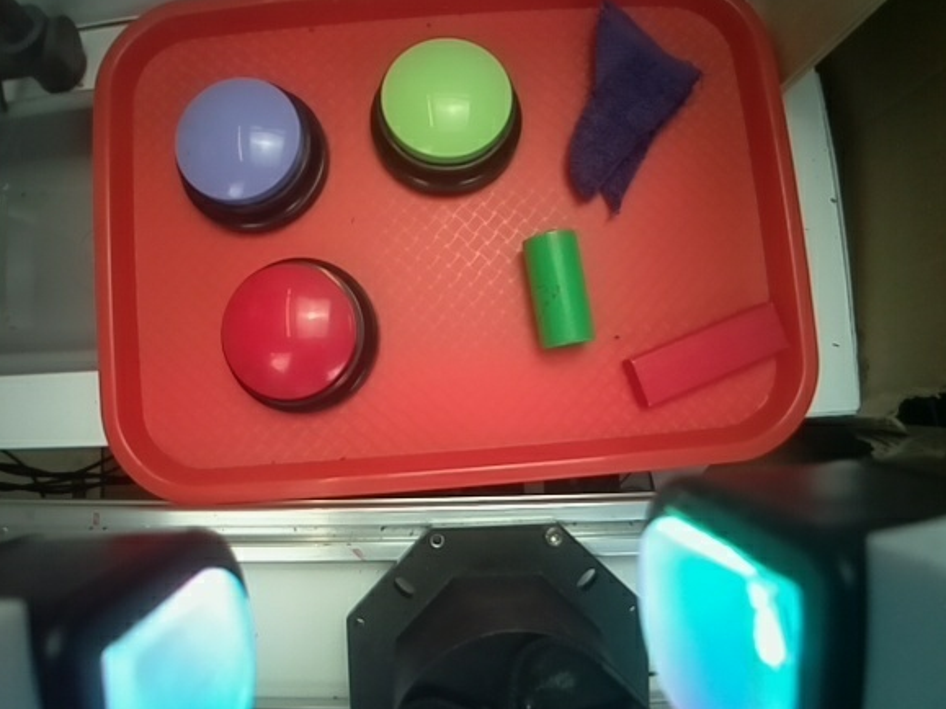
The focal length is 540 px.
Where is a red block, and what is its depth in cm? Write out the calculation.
Location: (703, 358)
Opposite edges: (697, 332), (717, 380)
Span in pixels = √((717 − 697)² + (380 − 332)²) = 52 px
Physical span ≈ 3.0 cm
Distance from the camera = focal length × physical span / span in pixels = 540 × 3.0 / 52 = 31.2 cm
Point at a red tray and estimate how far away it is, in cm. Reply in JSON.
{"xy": [448, 458], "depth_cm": 30.2}
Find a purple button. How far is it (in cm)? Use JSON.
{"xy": [242, 142], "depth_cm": 28.0}
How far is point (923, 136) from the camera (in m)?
0.27
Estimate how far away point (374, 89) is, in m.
0.32
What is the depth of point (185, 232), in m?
0.31
